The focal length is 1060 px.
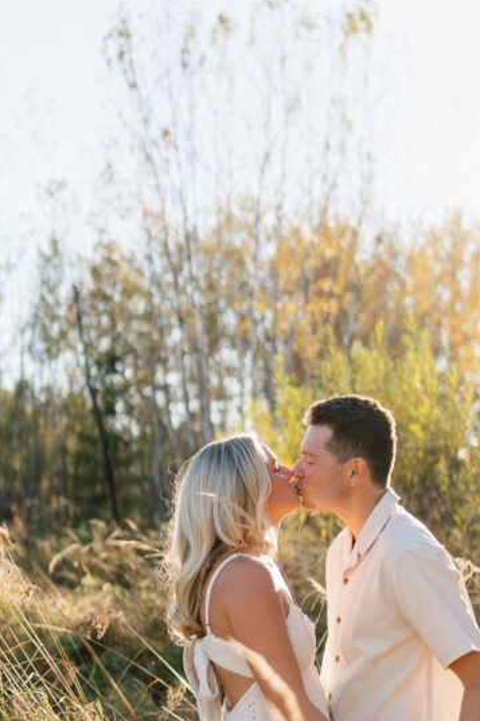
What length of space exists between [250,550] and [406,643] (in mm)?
466

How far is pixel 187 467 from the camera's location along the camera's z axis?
284 centimetres

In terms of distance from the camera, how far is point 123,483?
24.0m

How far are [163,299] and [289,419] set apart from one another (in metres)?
9.08

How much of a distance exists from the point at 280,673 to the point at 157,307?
2104cm

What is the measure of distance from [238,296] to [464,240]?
7.92 metres

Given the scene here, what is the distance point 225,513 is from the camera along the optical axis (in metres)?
2.67

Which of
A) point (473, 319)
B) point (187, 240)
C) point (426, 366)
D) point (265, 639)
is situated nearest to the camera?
point (265, 639)

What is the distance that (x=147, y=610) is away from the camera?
744 cm

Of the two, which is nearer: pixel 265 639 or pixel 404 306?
pixel 265 639

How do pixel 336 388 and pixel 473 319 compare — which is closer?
pixel 336 388

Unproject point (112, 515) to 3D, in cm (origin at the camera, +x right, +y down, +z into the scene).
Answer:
(-231, 281, 1905)

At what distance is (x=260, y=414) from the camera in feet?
33.8

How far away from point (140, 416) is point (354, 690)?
77.7 ft

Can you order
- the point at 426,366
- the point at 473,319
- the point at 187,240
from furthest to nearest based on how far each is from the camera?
1. the point at 473,319
2. the point at 187,240
3. the point at 426,366

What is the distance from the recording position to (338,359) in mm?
10052

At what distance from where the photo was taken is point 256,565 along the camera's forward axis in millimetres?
2583

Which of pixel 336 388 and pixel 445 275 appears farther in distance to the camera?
pixel 445 275

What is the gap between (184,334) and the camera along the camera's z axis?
17816mm

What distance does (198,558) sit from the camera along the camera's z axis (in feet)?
8.78

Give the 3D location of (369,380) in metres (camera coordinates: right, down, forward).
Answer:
(1.17, 0.18, 9.61)

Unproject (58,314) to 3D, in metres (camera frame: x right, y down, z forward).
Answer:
(-4.65, -1.17, 27.35)

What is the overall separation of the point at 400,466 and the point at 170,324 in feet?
38.2
